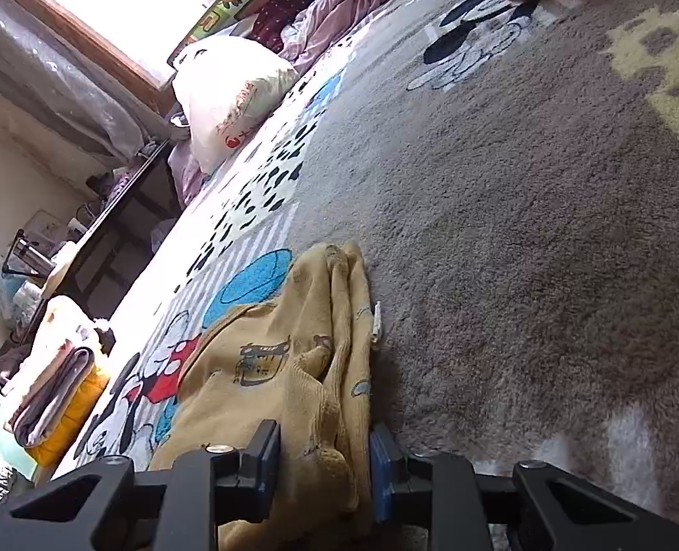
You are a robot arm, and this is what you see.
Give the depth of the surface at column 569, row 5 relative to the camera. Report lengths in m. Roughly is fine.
around 0.29 meters
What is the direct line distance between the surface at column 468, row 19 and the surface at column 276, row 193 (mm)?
around 278 millimeters
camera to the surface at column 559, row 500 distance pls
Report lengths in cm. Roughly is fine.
around 7 centimeters
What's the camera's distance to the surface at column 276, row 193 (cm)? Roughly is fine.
around 52 centimeters
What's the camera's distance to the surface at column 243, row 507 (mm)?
around 90 millimeters
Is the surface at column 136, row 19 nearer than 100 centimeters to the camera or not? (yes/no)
no
